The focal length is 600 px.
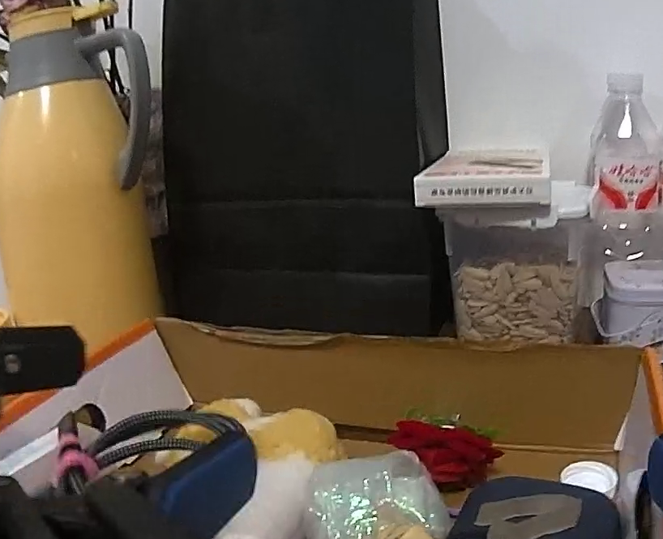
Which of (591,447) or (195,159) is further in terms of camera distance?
(195,159)

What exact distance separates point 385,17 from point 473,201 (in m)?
0.16

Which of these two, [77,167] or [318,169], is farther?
[318,169]

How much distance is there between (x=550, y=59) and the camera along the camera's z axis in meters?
0.51

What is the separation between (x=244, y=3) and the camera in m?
0.49

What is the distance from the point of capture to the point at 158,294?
0.52 m

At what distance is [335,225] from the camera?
1.654 ft

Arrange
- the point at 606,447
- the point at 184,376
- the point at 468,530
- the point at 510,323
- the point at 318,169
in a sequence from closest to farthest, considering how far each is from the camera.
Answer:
the point at 468,530
the point at 606,447
the point at 184,376
the point at 510,323
the point at 318,169

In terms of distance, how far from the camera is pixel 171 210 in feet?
1.87

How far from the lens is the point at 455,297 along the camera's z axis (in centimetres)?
47.5

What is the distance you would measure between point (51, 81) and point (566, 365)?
42.7 cm

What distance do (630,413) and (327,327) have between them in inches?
11.41

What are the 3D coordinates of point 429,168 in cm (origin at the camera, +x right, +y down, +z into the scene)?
(7.5, -7.8, 46.0)

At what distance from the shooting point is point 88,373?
1.161ft

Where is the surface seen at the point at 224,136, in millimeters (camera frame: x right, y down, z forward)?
(-98, -118, 530)

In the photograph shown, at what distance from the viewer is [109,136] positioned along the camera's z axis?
45.5 cm

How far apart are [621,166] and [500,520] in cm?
35.9

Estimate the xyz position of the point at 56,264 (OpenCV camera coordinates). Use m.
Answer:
(-0.220, -0.006, 0.443)

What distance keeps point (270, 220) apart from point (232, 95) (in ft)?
0.38

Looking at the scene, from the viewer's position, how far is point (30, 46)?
42.4cm

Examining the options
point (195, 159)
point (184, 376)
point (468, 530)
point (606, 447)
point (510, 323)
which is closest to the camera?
point (468, 530)

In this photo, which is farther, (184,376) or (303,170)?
(303,170)

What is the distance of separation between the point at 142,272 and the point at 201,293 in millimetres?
93
